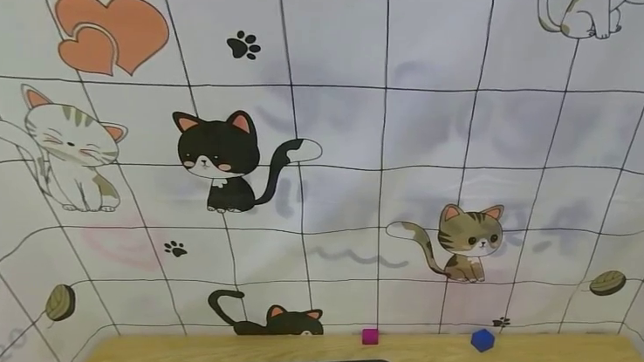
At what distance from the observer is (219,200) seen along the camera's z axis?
25.29 inches

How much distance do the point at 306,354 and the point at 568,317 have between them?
0.497 meters

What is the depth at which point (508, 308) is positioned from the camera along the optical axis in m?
0.683

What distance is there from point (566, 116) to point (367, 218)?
32.4 centimetres

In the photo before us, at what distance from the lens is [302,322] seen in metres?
0.746

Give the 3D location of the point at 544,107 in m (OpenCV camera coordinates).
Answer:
(0.294, -0.110, 0.528)

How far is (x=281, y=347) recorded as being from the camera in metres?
0.744

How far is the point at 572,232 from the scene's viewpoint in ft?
1.984

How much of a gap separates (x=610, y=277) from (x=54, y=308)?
0.910 m

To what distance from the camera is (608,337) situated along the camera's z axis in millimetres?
674

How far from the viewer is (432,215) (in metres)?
0.614

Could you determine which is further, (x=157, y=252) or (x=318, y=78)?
(x=157, y=252)

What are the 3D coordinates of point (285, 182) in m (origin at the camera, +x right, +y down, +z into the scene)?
(-0.050, 0.005, 0.621)

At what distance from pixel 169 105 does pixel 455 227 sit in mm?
428

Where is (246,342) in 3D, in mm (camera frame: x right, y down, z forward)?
(-139, 332, 766)

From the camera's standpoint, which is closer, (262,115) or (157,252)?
(262,115)

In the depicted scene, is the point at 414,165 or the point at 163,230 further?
the point at 163,230

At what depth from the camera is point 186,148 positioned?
1.978ft

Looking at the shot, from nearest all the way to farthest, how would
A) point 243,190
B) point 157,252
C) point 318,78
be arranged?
point 318,78 → point 243,190 → point 157,252

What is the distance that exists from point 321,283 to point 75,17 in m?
0.487

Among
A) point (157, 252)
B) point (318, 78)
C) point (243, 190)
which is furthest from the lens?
point (157, 252)

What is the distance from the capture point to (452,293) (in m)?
0.681

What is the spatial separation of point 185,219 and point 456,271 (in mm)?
434
